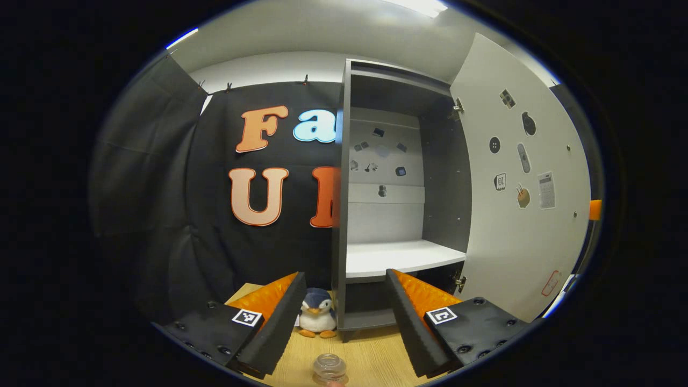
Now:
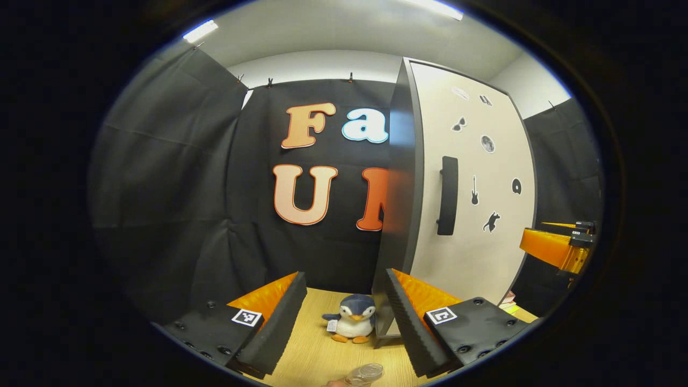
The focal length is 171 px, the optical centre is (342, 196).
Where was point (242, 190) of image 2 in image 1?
[201, 195]
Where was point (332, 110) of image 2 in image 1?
[285, 113]
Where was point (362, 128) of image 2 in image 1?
[312, 129]
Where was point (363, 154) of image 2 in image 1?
[313, 154]
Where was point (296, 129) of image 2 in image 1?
[250, 133]
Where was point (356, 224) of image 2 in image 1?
[310, 222]
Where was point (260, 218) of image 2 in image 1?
[220, 222]
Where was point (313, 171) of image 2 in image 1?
[265, 173]
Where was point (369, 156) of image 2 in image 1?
[319, 156]
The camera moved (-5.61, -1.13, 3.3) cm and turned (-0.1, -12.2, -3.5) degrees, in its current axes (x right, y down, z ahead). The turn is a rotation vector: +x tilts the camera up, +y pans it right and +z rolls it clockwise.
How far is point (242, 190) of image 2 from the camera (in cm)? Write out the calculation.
In image 1: (201, 195)
Lens distortion: too large to triangulate
Depth by eye ≈ 82.0 cm
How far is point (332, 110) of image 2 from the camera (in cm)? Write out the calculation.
In image 1: (285, 113)
Lens distortion: too large to triangulate
Depth by eye ≈ 83.6 cm
